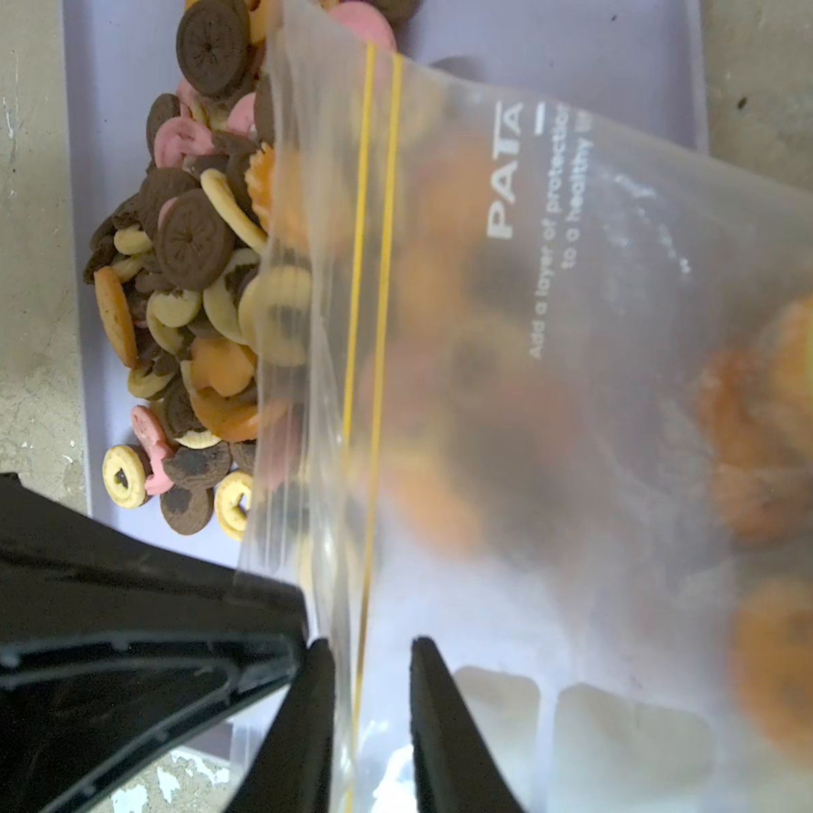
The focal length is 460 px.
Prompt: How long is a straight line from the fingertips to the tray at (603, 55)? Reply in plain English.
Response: The tray at (603, 55) is located 7.0 inches from the end effector's fingertips.

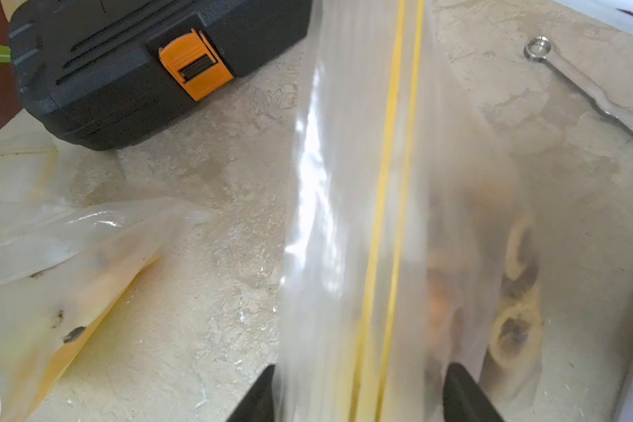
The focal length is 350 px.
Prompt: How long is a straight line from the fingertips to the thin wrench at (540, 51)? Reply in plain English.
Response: The thin wrench at (540, 51) is located 10.6 inches from the end effector's fingertips.

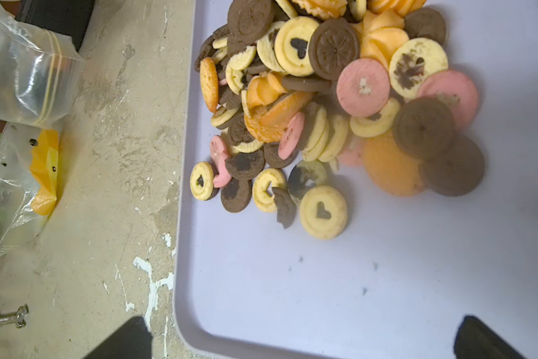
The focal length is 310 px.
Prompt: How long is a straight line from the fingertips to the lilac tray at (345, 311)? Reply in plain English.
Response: The lilac tray at (345, 311) is located 3.8 inches from the end effector's fingertips.

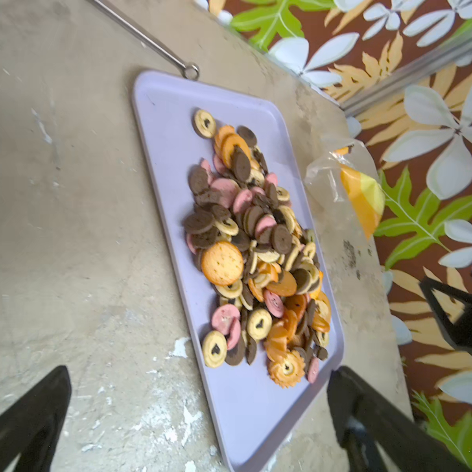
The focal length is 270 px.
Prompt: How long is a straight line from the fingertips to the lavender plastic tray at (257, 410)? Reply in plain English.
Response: The lavender plastic tray at (257, 410) is located 9.1 inches from the end effector's fingertips.

